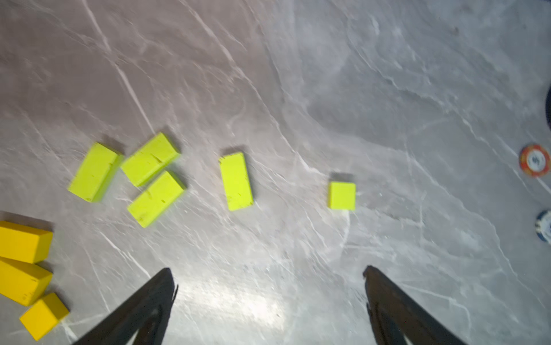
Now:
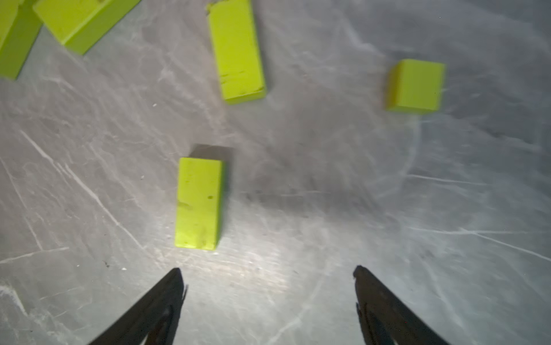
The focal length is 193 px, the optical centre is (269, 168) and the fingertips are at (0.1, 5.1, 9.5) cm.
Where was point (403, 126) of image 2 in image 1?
[339, 215]
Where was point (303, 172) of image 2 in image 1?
[279, 248]
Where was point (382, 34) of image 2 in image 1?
[321, 162]
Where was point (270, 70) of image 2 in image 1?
[256, 187]
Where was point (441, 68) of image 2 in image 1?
[353, 185]
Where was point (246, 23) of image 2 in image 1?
[241, 167]
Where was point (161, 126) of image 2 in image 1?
[190, 224]
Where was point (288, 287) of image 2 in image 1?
[274, 326]
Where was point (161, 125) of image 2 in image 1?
[190, 223]
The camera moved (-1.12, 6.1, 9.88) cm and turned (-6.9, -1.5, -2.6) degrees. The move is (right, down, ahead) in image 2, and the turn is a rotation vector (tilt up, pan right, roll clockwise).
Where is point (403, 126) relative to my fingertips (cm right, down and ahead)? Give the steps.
In image 1: (339, 215)
Lens distortion: small, but non-square pixels can throw off triangulation
Estimated depth ~ 15.0 cm
Right of the camera ~ 10.4 cm
Down from the camera ~ -3.1 cm
From the fingertips = (right, down, depth) - fingertips = (10.4, -3.1, 15.0) - (0.1, 5.1, 9.5) = (10.3, -8.2, 5.5) cm
Is that point where the fingertips would close? no
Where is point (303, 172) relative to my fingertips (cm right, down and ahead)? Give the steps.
In image 1: (279, 248)
Lens distortion: small, but non-square pixels can throw off triangulation
Estimated depth ~ 15.0 cm
Right of the camera = (x - centre x) * depth / focal length = (303 - 269) * 15.0 / 193 = 2.6 cm
Down from the camera = (y - centre y) * depth / focal length = (172 - 168) * 15.0 / 193 = 0.3 cm
From the fingertips = (right, down, depth) - fingertips = (2.6, 0.3, 15.0) - (0.1, 5.1, 9.5) = (2.5, -4.8, 5.5) cm
Is that point where the fingertips would close? no
